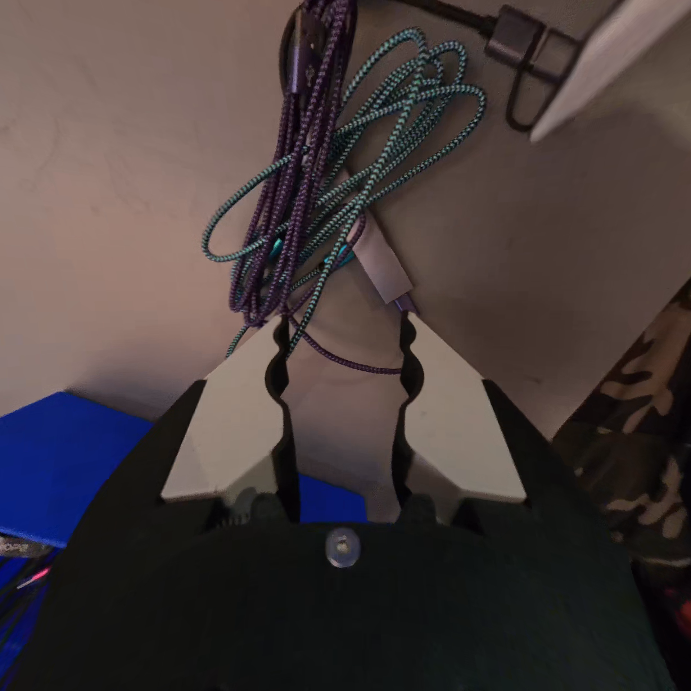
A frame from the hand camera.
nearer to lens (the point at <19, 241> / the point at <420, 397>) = The point at <420, 397>.
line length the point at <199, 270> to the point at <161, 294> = 3 cm.
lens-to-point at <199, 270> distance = 19 cm.
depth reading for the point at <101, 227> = 18 cm.
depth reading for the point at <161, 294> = 20 cm.
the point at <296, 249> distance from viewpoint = 15 cm.
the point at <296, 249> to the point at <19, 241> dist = 19 cm.
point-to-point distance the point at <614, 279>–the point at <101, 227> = 33 cm.
